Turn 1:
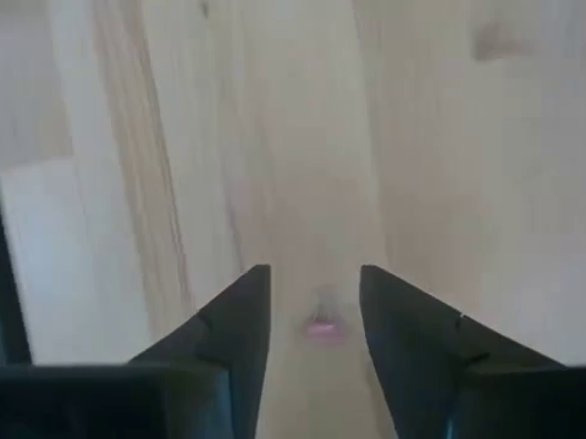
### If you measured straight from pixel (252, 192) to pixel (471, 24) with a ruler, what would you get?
approx 0.114 m

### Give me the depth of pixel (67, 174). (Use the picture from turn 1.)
Pixel (67, 174) sits about 0.180 m away.

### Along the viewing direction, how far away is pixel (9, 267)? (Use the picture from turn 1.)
That's 0.184 m.

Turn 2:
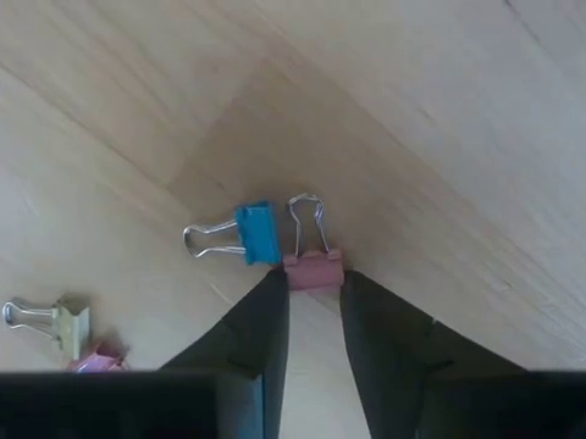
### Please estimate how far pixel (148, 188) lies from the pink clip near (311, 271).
0.043 m

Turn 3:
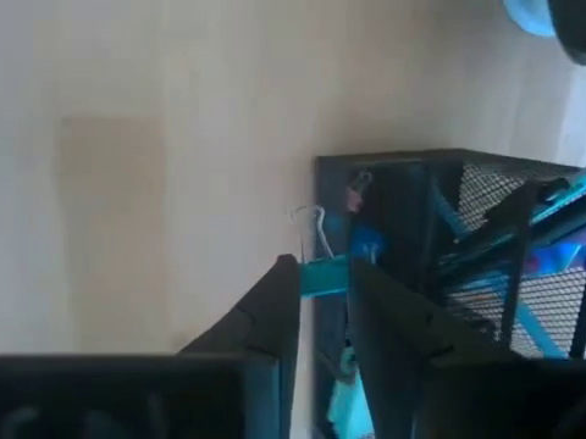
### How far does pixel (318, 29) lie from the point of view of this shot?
The camera is 0.206 m from pixel (318, 29).

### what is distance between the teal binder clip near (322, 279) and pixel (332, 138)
Around 0.140 m.

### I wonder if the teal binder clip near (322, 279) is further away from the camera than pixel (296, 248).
no

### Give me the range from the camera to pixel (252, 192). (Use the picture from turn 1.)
About 0.171 m from the camera.

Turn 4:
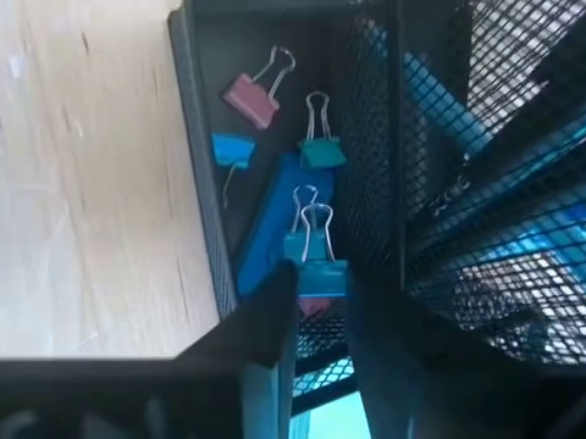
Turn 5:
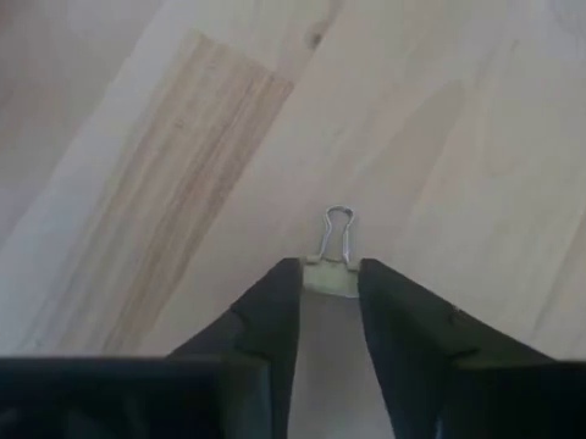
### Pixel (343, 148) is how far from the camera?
It's about 0.106 m away.

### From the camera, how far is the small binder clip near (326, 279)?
Depth: 0.097 m.

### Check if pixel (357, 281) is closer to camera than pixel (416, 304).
no

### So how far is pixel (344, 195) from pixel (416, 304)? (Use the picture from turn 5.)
0.037 m or so.

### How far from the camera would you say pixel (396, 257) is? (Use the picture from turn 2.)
Estimated at 0.095 m.

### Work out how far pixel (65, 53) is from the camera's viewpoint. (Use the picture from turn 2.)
The depth is 0.082 m.

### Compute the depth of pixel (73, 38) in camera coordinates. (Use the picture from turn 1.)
Close to 0.176 m.

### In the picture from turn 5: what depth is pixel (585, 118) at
Roughly 0.115 m.

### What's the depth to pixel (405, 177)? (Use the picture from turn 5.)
0.107 m, roughly.

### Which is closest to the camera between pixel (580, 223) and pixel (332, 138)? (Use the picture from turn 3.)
Pixel (580, 223) is nearer.

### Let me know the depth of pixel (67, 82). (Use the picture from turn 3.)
Its depth is about 0.167 m.

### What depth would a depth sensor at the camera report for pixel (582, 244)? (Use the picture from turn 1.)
Approximately 0.159 m.

